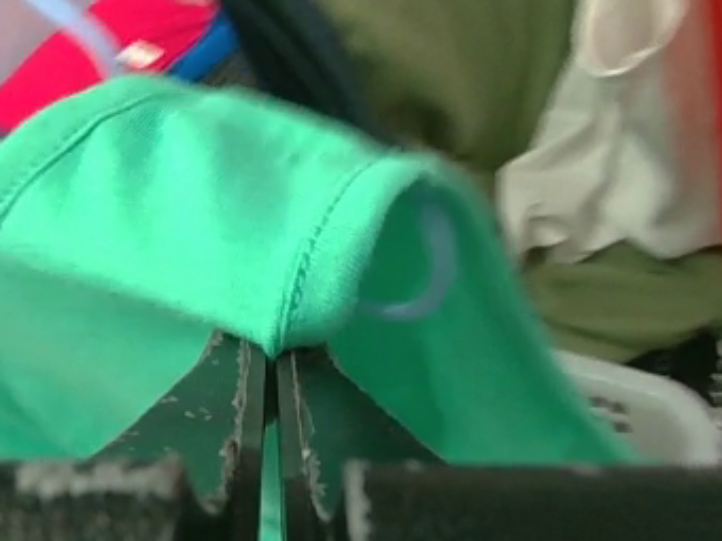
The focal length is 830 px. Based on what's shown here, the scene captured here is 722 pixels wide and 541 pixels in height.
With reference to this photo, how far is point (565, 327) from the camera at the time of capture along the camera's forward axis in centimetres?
53.8

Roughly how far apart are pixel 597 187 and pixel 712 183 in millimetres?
102

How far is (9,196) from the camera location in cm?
15.2

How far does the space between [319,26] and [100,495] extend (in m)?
0.34

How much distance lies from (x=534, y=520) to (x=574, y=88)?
1.801ft

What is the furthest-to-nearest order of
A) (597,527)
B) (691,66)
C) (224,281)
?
(691,66)
(224,281)
(597,527)

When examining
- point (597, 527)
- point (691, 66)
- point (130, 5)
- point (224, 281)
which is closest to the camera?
point (597, 527)

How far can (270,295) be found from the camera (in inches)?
4.59

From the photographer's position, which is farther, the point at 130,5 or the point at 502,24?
the point at 130,5

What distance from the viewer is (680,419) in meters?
0.40

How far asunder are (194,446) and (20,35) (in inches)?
38.36

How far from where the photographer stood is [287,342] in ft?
0.39

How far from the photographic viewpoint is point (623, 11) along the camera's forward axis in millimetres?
368

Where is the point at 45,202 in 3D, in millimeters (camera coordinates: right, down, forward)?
(-59, -13, 149)

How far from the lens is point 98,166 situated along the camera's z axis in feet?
0.48

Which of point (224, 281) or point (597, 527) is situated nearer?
point (597, 527)

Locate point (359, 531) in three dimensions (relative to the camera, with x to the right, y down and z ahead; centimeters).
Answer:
(0.0, 1.0, 3.4)

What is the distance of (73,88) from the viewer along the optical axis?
854mm

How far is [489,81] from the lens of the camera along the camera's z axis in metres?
0.52

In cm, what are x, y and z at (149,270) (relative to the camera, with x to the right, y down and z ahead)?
(-3.4, 0.0, 13.3)

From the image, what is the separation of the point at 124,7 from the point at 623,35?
0.71m

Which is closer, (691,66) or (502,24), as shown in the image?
(691,66)
